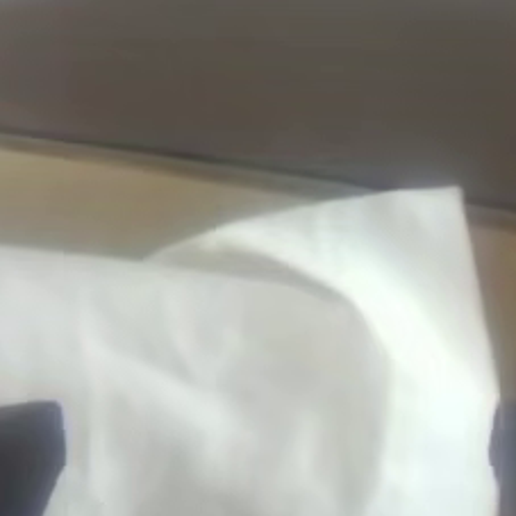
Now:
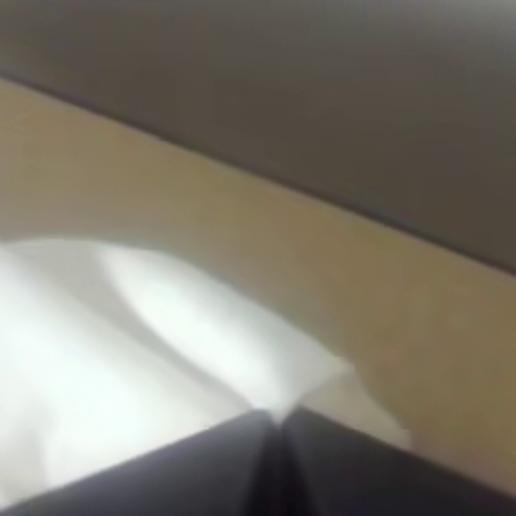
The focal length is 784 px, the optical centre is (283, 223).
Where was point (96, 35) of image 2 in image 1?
[87, 66]
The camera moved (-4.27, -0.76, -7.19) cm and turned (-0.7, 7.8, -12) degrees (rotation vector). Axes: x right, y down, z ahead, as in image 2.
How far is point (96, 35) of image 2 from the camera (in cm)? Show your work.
Same point in image 1: (87, 66)
Lens distortion: too large to triangulate
Estimated depth ~ 63.1 cm
